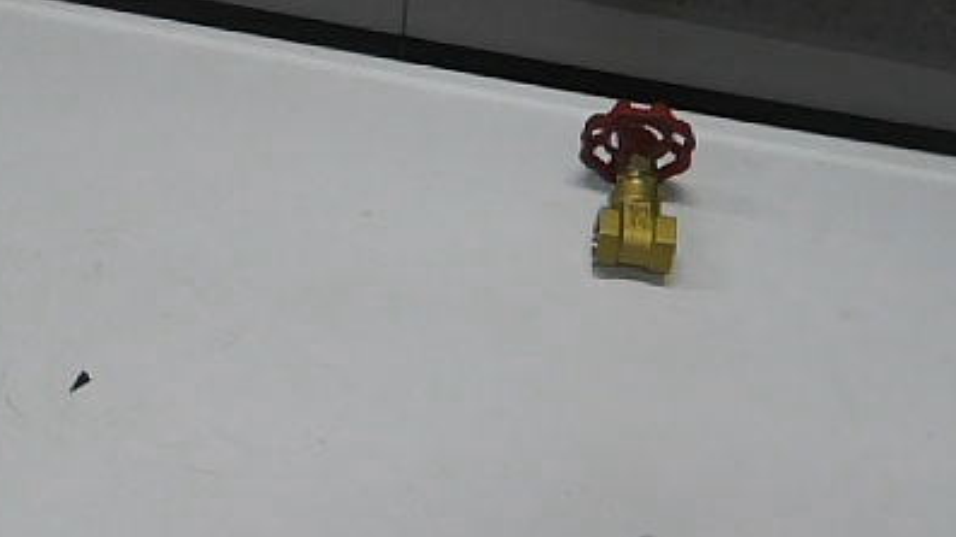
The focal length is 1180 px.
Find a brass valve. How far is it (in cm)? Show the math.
Pixel: (636, 145)
Edge pixels: (620, 270), (644, 103)
Span in pixels = sqrt((644 - 620)^2 + (270 - 103)^2) = 169 px
True span ≈ 7.5 cm
Distance = focal length * true span / span in pixels = 1180 * 7.5 / 169 = 52.4 cm
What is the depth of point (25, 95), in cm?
50.5
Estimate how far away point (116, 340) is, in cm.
42.9
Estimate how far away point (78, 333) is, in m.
0.428
